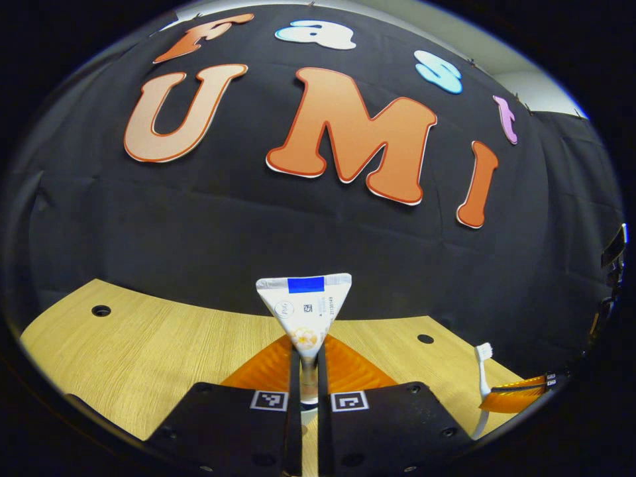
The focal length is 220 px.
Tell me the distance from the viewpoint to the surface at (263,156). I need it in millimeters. 414 millimeters.
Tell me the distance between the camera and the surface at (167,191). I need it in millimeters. 392 millimeters.
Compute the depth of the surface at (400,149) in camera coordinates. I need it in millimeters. 456 millimeters.
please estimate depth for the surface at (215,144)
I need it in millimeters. 387 millimeters.
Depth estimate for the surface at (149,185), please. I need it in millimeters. 378 millimeters.
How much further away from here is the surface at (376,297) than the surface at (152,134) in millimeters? 221 millimeters.
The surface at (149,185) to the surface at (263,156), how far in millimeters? 295 millimeters.
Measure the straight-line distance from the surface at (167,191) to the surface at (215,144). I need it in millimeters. 168 millimeters.
